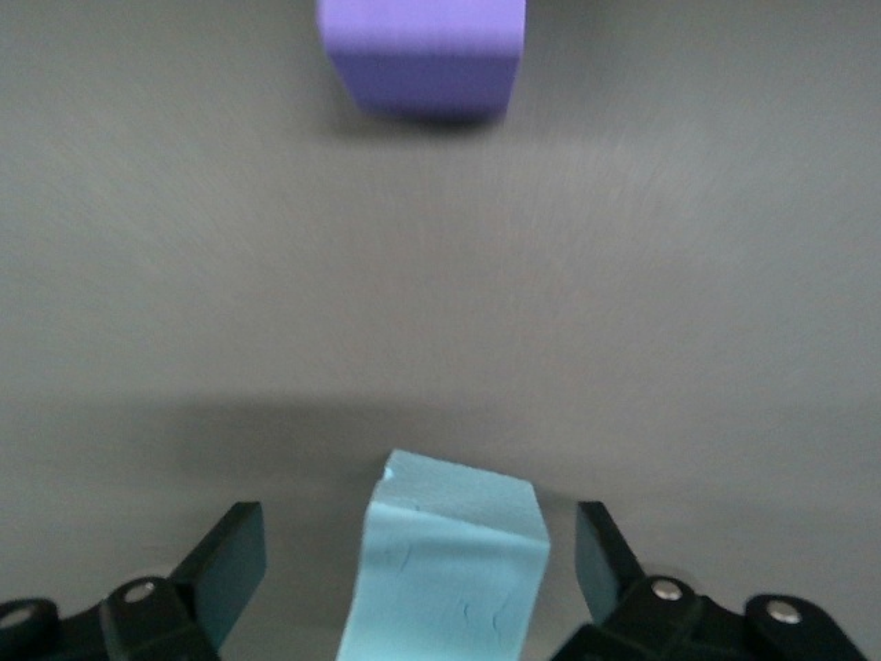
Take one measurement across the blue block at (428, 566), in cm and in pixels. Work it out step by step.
Actual size ~ 5.4 cm
Edge pixels: (360, 553), (538, 589)
Size in pixels = sqrt((538 - 360)**2 + (589 - 553)**2) = 182 px
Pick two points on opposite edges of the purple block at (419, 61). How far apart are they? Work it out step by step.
Actual size ~ 6.1 cm
Edge pixels: (331, 61), (519, 61)
Size in pixels = 519 - 331 = 188 px
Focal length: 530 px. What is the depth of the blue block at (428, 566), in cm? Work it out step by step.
Depth = focal length * actual size / size in pixels = 530 * 5.4 / 182 = 15.7 cm
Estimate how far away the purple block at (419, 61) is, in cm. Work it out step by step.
Depth = focal length * actual size / size in pixels = 530 * 6.1 / 188 = 17.2 cm
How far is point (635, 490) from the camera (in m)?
0.227
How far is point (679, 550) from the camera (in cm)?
22.9
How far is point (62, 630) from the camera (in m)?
0.101
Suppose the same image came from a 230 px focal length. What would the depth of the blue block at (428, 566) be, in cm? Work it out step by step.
Depth = focal length * actual size / size in pixels = 230 * 5.4 / 182 = 6.8 cm
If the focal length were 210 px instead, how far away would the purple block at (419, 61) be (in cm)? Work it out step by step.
Depth = focal length * actual size / size in pixels = 210 * 6.1 / 188 = 6.8 cm
